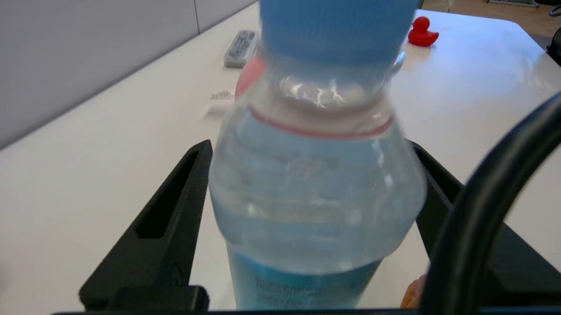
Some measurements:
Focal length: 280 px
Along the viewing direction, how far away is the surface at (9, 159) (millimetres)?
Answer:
250 millimetres
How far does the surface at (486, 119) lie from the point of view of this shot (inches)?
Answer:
13.0 inches
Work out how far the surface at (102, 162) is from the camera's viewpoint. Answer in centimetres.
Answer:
25.2 centimetres
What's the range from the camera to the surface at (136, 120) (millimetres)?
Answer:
301 millimetres
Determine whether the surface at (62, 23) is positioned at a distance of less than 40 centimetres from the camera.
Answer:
Yes
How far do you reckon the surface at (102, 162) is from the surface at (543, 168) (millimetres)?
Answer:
411 millimetres
